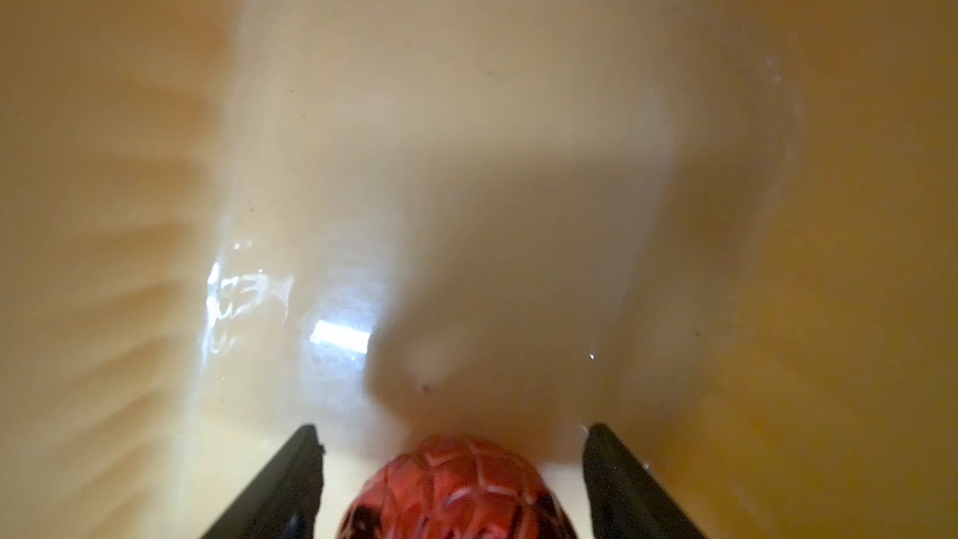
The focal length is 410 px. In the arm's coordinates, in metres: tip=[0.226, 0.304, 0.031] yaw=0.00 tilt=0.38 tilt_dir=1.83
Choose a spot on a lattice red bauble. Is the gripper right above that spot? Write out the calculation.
Lattice red bauble: at (452, 511)
Spot straight below the gripper: (454, 450)
Gap right in the image: about 0.000 m
Gap up in the image: about -0.006 m
Image right, in the arm's axes = (cos(yaw), sin(yaw)) = (cos(0.00), sin(0.00)) = (1.000, 0.000)
Image up, in the arm's axes = (-sin(yaw), cos(yaw)) = (0.000, 1.000)
Move = gap right * image right + gap up * image up = 0.000 * (1.000, 0.000) + (-0.006) * (0.000, 1.000) = (0.000, -0.006) m
Goal = tip + move = (0.226, 0.304) + (0.000, -0.006) = (0.226, 0.298) m
Length of the move = sqrt(0.000^2 + (-0.006)^2) = 0.006 m
Lined up (within 0.02 m)? 0.006 < 0.02, so yes
